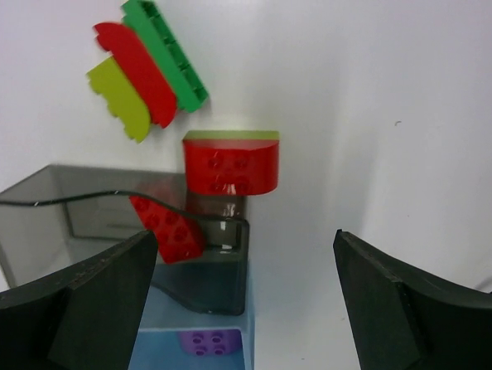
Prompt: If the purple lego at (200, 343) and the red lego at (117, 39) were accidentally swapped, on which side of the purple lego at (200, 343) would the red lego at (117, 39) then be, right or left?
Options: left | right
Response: right

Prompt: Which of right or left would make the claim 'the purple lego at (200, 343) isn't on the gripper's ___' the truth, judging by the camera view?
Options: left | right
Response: right

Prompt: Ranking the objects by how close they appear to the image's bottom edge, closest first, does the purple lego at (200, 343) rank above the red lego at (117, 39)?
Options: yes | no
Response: yes

